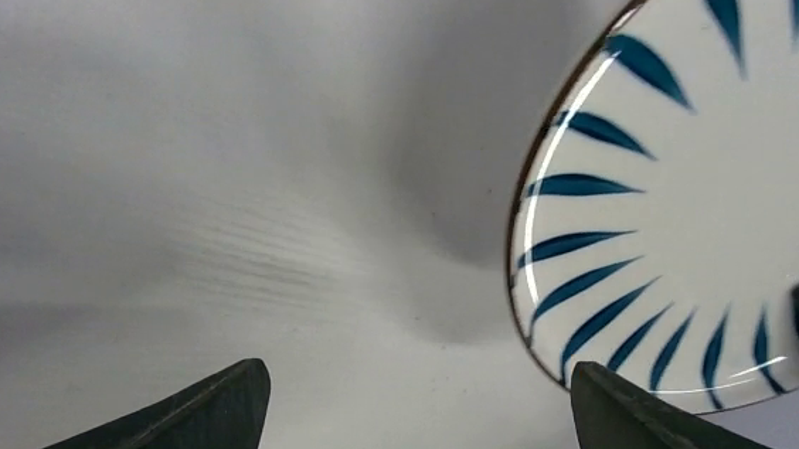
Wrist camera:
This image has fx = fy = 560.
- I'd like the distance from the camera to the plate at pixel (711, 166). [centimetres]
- 17.7 centimetres
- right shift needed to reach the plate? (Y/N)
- Y
